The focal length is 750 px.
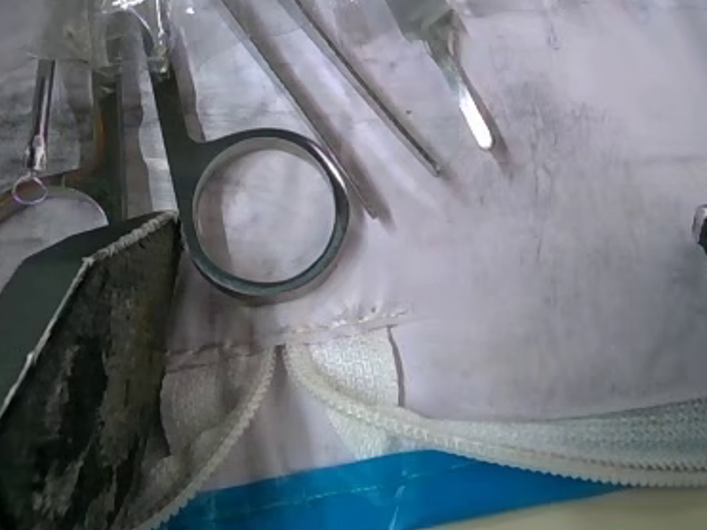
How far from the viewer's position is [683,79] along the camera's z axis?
0.101 metres

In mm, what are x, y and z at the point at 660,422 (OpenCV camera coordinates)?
(33, 17, 82)

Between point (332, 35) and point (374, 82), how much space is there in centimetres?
1.1

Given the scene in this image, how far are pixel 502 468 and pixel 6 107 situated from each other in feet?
0.261

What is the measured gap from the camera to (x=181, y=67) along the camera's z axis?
105 millimetres

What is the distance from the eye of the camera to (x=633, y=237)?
0.091 m

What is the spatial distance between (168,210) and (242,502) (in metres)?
0.037

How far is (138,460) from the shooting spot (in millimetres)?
80

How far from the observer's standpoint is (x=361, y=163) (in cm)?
9.7

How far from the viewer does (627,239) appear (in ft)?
0.300

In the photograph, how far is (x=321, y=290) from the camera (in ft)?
0.296

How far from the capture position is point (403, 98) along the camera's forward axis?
4.00 inches

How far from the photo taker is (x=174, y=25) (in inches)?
4.27

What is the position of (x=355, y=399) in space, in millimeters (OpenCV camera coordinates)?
(0, 14, 83)

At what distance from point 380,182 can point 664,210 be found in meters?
0.036

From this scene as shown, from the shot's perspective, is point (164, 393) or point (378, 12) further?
point (378, 12)

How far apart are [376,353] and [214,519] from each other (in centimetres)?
2.4

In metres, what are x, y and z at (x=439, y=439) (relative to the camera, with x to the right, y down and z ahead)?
(0.009, 0.018, 0.082)

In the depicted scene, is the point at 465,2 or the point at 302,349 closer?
the point at 302,349

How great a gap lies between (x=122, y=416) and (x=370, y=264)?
3.3 centimetres
